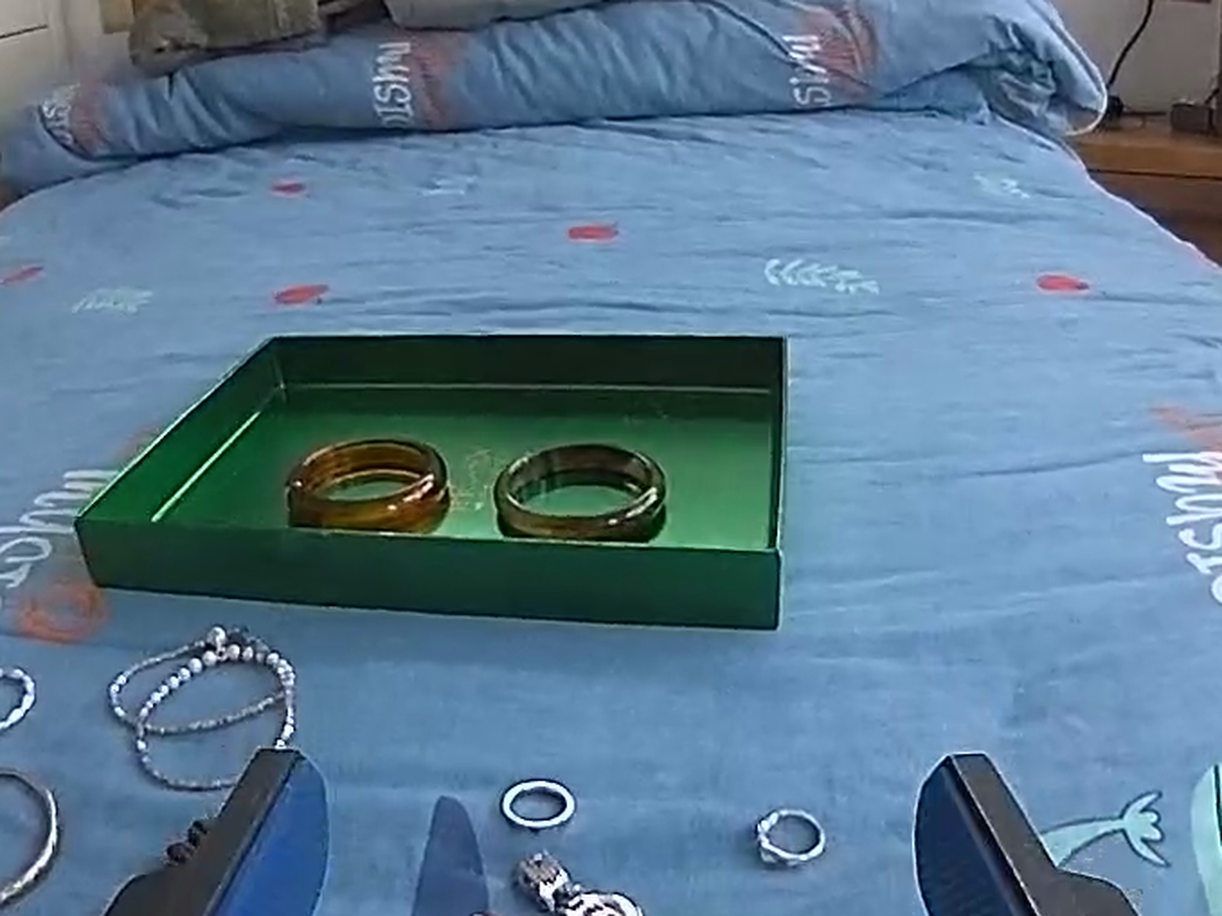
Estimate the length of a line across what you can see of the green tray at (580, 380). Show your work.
Physical span: about 31.4 cm
Opposite edges: (128, 466), (779, 483)
Span in the image = sqrt((779 - 128)^2 + (483 - 466)^2) = 651 px
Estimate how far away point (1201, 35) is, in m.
1.778
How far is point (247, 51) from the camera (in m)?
1.424
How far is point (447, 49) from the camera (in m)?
1.397
